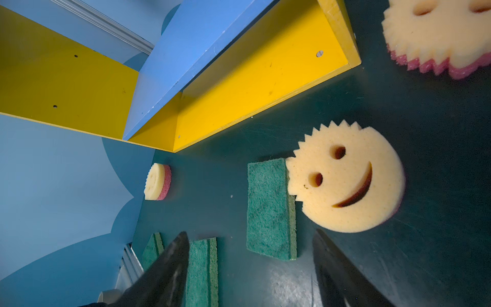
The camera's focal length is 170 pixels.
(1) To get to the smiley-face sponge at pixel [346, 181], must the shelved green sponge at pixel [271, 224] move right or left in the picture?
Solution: right
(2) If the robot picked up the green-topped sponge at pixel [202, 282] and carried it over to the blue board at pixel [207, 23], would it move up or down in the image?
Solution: up
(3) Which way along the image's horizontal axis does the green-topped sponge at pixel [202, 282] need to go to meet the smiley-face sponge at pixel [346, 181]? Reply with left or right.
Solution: right
